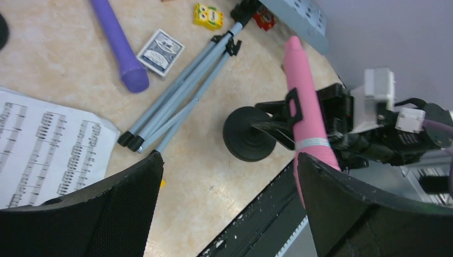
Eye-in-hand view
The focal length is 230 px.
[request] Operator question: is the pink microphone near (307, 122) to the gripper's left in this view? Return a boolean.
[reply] false
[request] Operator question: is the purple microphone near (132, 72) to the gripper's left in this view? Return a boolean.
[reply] true
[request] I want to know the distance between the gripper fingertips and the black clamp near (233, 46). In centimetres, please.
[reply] approx. 42.0 centimetres
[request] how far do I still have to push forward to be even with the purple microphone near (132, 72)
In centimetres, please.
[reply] approx. 25.4 centimetres
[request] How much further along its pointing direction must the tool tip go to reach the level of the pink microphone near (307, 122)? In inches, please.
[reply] approx. 3.6 inches
